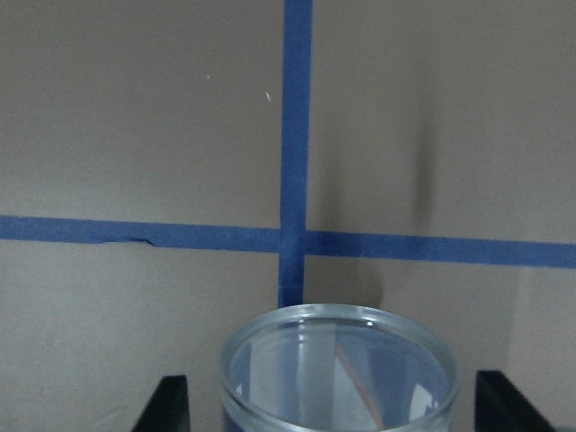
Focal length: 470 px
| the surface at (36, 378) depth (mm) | 207 |
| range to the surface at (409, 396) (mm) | 189 |
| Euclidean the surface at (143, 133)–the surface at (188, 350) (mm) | 91 |
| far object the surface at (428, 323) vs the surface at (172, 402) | surface at (428, 323) |
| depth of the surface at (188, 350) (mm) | 199 |
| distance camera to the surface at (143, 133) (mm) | 178 |
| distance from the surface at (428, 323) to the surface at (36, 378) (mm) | 170 |
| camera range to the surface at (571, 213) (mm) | 175 |
